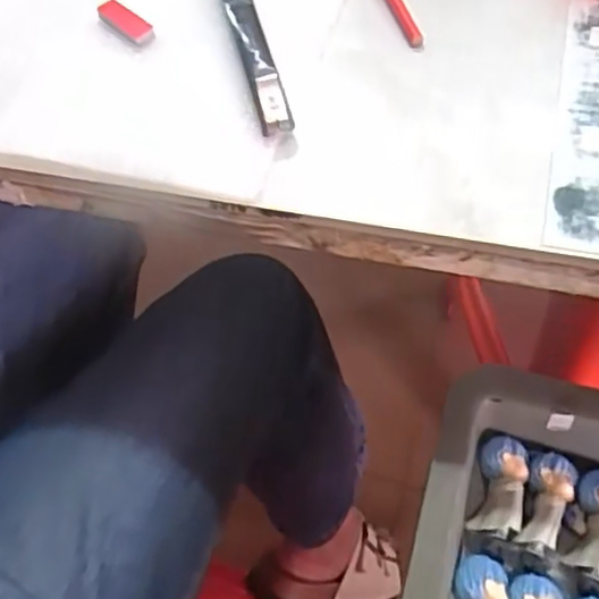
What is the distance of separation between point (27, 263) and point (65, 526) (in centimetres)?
18.4

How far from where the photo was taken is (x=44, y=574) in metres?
0.42

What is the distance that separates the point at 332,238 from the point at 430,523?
153 millimetres

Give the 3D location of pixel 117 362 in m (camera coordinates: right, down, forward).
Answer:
(-0.130, 0.042, 0.562)

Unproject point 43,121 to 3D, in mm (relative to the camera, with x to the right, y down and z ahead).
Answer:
(-116, -82, 336)

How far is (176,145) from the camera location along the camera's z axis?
316 mm

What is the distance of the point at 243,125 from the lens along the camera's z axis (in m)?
0.32

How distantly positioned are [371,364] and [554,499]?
69.8 centimetres

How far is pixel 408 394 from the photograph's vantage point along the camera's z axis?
107.5cm

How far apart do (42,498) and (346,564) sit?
44.9 cm

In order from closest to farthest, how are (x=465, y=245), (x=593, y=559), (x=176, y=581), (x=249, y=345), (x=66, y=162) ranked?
1. (x=465, y=245)
2. (x=66, y=162)
3. (x=593, y=559)
4. (x=176, y=581)
5. (x=249, y=345)

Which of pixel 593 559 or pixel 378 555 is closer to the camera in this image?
pixel 593 559

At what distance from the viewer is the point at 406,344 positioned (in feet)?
3.64

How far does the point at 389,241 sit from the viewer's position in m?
0.29

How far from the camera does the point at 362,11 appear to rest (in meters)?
0.36

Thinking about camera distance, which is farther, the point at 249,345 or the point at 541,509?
the point at 249,345

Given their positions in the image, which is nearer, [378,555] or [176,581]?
[176,581]

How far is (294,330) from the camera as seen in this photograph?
0.56 metres

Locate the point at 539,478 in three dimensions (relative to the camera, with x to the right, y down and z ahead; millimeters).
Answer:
(133, 96, 410)

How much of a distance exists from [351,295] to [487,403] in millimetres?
726

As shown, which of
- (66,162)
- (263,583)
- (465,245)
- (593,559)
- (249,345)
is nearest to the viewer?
(465,245)

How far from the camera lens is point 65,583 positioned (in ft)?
1.38

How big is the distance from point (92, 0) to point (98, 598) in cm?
31.5
